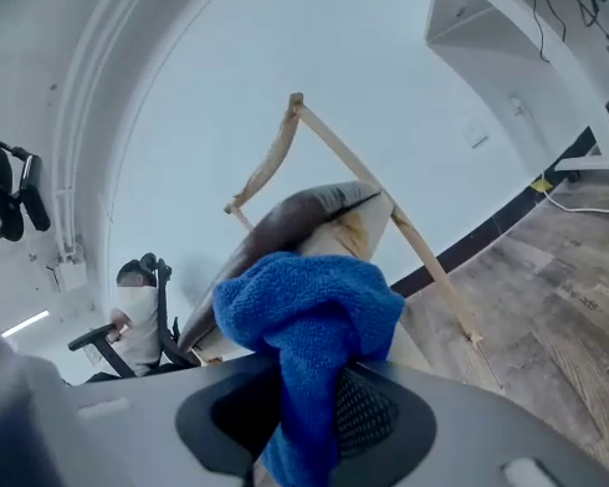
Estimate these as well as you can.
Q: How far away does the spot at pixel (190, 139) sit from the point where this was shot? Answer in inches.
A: Approximately 37.1 in.
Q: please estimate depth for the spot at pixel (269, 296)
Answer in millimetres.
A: Approximately 82 mm.
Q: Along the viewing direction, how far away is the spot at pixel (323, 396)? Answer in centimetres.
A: Approximately 7.2 cm.
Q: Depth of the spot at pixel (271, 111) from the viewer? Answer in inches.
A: Approximately 29.5 in.
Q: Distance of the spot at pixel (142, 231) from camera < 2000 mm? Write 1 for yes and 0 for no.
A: 1
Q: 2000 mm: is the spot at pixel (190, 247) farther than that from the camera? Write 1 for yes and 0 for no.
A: 0
